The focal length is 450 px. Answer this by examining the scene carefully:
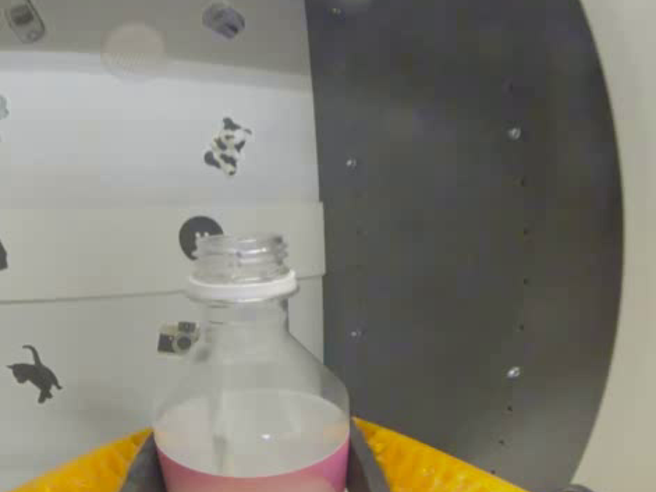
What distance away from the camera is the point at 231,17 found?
1.161ft

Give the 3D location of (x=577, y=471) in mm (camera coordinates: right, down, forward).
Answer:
(164, 163, 214)

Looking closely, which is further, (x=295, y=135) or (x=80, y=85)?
(x=295, y=135)

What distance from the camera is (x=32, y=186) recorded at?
0.879 feet

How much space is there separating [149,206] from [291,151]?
14.2 centimetres

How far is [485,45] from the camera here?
0.816ft

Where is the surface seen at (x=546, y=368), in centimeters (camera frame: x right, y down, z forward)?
(13.7, 8.7, 24.3)

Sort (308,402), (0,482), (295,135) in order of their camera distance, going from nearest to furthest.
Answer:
(308,402)
(0,482)
(295,135)

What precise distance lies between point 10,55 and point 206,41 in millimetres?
172

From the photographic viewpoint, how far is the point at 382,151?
34.0 centimetres

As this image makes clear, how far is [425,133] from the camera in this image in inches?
11.99

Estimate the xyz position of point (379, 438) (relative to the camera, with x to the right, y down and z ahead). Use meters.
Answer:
(0.018, 0.069, 0.129)

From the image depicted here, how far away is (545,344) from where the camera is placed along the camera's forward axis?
0.802 feet

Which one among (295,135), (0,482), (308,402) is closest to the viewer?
(308,402)

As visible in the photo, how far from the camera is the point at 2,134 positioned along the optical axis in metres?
0.251

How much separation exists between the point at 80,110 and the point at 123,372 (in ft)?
0.779

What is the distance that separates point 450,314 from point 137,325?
23.5cm

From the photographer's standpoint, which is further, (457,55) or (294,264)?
(294,264)

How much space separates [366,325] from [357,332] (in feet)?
0.057

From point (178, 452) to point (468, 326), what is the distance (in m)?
0.232

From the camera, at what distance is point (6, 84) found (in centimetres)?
24.8

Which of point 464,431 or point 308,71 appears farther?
point 308,71

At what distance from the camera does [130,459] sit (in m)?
0.110
